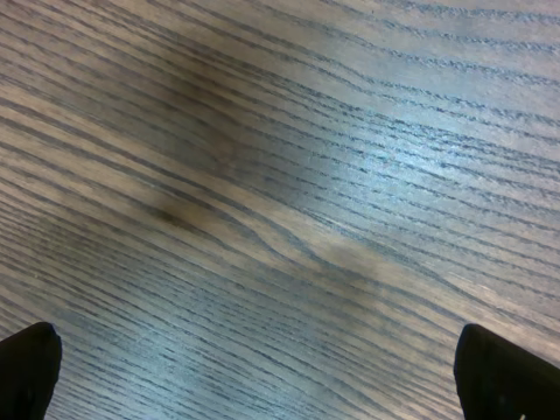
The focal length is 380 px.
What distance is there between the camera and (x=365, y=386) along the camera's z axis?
147 millimetres

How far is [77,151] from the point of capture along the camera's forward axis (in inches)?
5.23

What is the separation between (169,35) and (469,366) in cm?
13.1

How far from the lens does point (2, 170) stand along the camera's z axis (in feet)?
0.438

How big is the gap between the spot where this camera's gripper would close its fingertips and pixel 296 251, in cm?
5.0

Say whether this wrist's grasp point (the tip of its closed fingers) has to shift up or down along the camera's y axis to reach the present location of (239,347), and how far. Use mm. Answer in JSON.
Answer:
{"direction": "down", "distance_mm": 19}

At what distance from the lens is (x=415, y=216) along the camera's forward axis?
13.8 centimetres

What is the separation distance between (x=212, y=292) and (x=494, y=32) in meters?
0.132

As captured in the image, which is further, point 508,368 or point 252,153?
point 252,153

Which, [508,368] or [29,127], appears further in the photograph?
[29,127]

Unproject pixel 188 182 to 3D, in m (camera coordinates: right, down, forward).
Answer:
(-0.033, -0.010, 0.135)

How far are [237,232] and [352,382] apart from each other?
73 millimetres

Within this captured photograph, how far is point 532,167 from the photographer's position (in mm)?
136

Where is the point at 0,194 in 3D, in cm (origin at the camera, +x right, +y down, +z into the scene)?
(-10.6, -0.6, 13.5)

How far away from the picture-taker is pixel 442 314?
14.3cm

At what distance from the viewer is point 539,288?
142 mm

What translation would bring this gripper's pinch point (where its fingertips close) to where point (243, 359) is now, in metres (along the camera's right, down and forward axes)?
(-0.007, 0.024, 0.051)

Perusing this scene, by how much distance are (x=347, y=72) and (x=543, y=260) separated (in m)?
0.097

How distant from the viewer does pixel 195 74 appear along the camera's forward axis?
0.426 ft

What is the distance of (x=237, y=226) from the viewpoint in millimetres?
138

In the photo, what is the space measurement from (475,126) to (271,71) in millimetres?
72

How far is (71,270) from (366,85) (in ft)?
0.419

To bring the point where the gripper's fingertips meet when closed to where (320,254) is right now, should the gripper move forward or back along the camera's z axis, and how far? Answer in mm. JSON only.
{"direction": "forward", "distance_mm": 45}

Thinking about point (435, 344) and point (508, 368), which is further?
point (435, 344)

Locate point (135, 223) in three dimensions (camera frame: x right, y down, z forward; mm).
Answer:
(-54, 5, 137)
